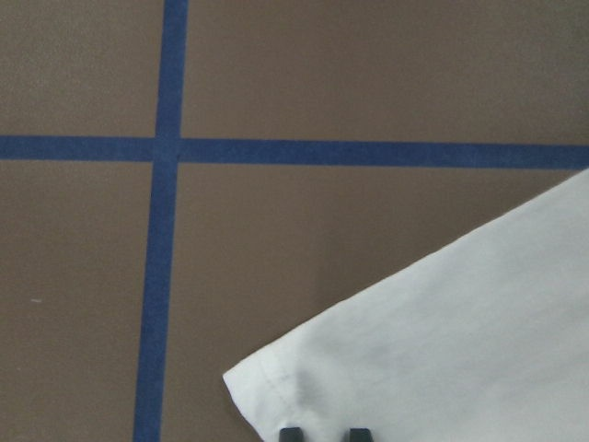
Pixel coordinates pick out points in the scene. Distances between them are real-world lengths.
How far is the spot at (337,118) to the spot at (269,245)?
57 mm

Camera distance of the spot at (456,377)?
154 mm

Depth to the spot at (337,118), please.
170 mm

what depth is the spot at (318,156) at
168 mm

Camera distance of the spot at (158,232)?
165 mm

